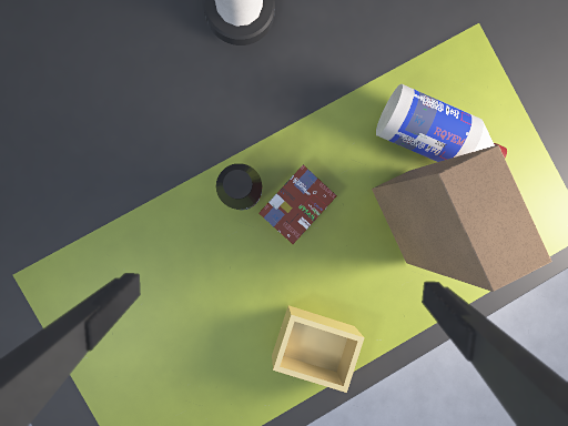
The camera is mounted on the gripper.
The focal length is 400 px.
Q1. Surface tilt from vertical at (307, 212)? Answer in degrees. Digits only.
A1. 90

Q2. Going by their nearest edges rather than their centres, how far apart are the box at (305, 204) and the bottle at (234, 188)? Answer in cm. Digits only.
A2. 1.0

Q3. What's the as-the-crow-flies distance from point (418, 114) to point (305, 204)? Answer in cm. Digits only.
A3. 16.8

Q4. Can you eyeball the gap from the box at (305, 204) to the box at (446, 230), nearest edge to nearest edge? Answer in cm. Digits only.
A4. 5.2

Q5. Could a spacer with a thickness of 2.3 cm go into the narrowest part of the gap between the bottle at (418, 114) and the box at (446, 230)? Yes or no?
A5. no

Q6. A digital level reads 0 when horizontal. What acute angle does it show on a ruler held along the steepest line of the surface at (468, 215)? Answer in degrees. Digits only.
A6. 0

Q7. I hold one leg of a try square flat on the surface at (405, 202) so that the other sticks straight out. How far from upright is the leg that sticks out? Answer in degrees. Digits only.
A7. 90

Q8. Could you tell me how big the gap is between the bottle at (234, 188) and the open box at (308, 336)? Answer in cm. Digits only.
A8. 13.5

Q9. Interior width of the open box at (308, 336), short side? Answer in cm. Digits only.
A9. 5.6

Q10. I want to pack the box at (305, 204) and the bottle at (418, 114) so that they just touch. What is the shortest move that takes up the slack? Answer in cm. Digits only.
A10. 8.9

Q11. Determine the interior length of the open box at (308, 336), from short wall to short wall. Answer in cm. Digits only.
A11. 8.0

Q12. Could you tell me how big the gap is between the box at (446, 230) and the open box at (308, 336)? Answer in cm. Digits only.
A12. 10.7

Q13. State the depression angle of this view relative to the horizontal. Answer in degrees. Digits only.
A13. 86

